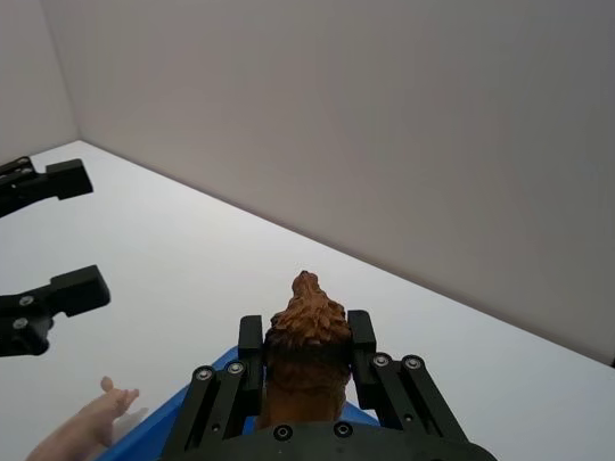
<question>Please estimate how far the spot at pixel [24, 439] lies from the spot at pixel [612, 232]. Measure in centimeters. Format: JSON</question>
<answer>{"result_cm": 51.7}</answer>
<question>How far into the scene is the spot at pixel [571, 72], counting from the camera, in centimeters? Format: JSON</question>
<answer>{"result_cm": 34.2}</answer>
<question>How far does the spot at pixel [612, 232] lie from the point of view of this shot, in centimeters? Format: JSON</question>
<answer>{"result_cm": 37.6}</answer>
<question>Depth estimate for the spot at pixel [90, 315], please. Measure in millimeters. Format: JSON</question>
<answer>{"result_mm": 489}</answer>
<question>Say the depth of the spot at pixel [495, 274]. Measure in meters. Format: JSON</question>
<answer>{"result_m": 0.461}</answer>
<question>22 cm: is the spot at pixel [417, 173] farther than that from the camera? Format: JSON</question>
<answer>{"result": true}</answer>
